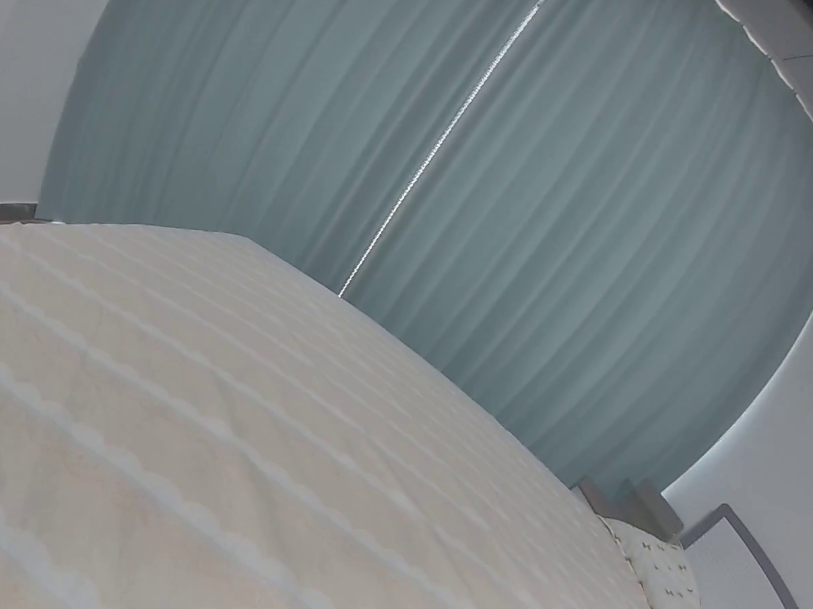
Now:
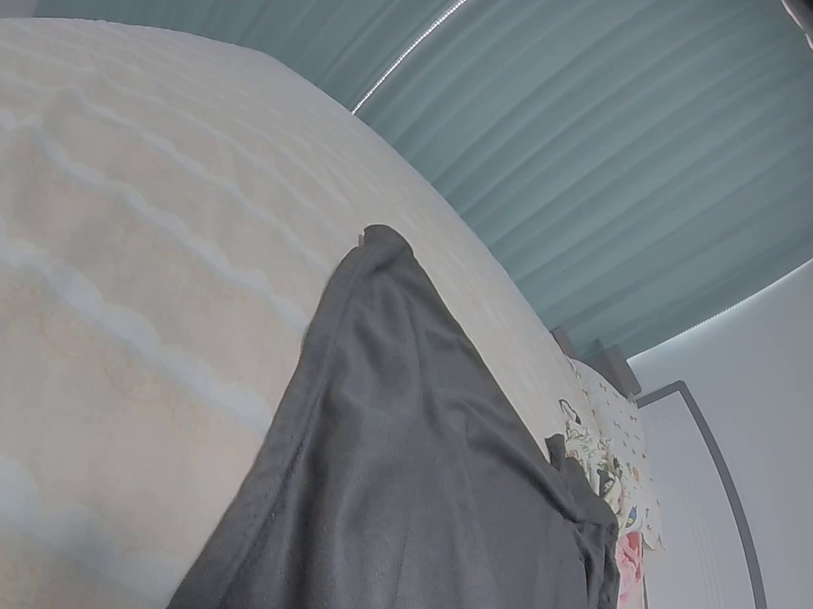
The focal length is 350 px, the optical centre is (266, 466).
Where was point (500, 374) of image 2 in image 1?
out of view
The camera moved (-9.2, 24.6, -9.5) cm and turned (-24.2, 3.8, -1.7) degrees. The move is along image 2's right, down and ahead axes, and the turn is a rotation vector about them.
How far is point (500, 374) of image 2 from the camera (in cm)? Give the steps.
Match in image 1: out of view, so can't triangulate
Depth ≈ 37.7 cm
